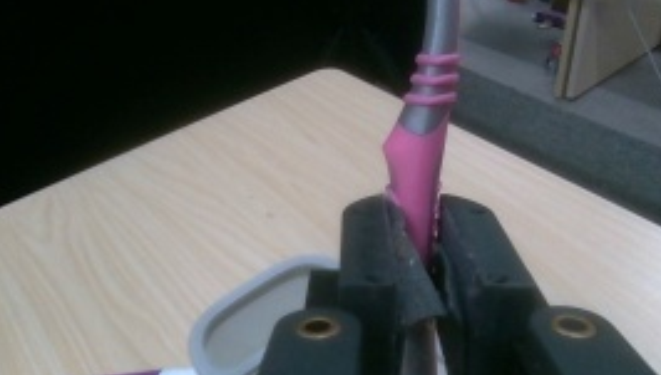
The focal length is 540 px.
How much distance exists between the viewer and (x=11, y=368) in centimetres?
36.1

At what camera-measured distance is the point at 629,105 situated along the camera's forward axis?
1.586 meters

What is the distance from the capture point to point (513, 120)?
1601mm

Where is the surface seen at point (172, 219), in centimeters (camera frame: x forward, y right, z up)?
(46.0, -13.1, -2.7)

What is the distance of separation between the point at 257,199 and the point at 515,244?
0.707 feet

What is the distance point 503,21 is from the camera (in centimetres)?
209.8

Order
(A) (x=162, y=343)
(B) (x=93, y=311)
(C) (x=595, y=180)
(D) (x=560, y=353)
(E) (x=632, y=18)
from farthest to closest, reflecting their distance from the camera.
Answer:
(E) (x=632, y=18)
(C) (x=595, y=180)
(B) (x=93, y=311)
(A) (x=162, y=343)
(D) (x=560, y=353)

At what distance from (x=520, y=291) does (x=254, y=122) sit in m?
0.508

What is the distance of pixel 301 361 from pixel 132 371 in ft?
1.064

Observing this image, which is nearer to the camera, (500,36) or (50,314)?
(50,314)

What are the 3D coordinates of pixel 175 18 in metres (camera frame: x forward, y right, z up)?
(0.899, -0.250, 0.274)

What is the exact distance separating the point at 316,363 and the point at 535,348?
0.028 metres

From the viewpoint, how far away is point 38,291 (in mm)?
412

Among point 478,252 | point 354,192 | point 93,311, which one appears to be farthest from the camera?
point 354,192

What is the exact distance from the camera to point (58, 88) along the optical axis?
80.2 cm

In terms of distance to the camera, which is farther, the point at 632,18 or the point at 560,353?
the point at 632,18

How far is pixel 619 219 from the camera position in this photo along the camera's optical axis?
40.3 centimetres

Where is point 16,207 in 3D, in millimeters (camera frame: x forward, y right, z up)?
(495, -279, -18)

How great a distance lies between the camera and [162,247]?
1.427ft

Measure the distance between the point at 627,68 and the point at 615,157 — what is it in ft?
1.668

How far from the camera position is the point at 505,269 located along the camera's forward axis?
0.078 meters

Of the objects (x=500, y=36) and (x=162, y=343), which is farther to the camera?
(x=500, y=36)

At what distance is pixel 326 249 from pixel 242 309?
7.02 inches
